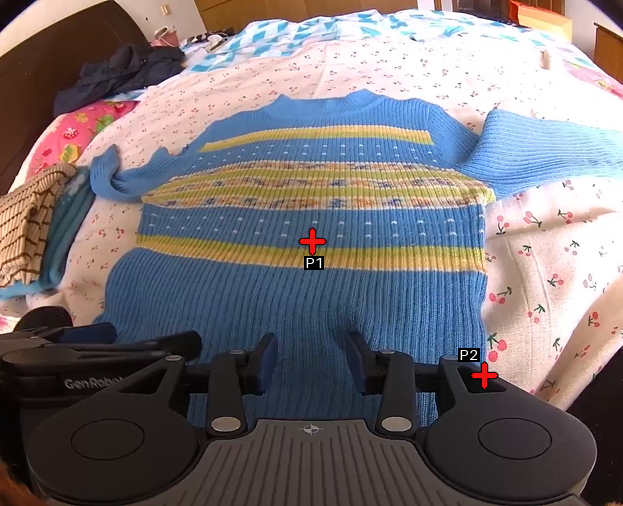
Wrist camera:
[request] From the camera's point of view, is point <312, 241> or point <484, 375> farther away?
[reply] point <312, 241>
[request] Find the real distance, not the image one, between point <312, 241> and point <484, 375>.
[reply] 17.1 cm
